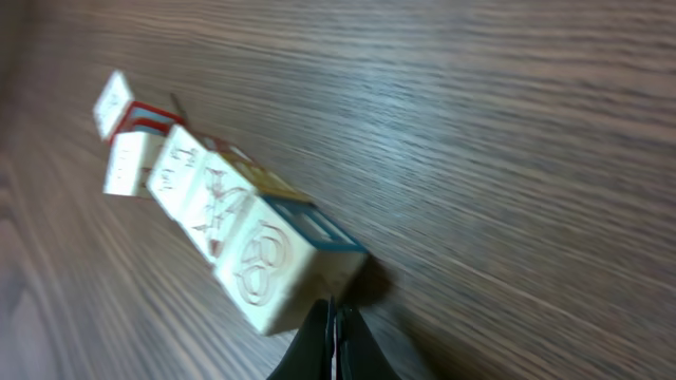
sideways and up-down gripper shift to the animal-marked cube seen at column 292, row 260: 1.1 centimetres to the left; 1.6 centimetres up.
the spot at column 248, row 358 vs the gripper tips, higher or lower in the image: Lower.
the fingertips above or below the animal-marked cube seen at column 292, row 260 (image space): Below.
